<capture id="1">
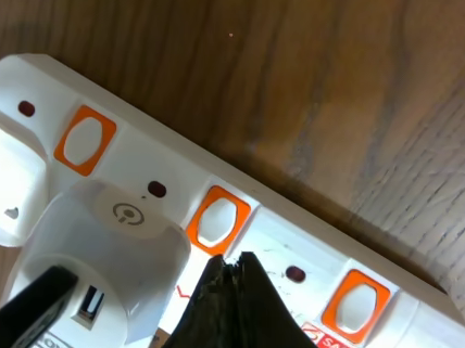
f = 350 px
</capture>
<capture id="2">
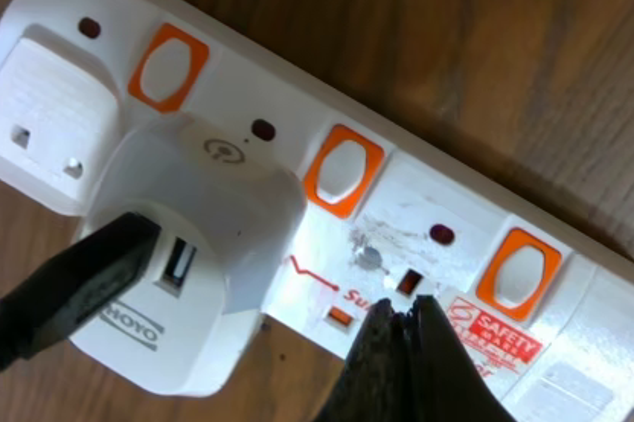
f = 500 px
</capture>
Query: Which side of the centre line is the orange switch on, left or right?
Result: right
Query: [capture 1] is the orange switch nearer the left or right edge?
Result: left
